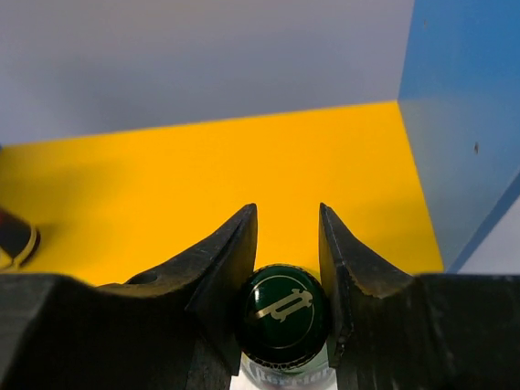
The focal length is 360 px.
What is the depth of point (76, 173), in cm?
39.6
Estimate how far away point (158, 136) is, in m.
0.414
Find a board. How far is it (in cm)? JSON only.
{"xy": [228, 180], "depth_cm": 37.2}
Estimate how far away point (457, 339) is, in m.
0.030
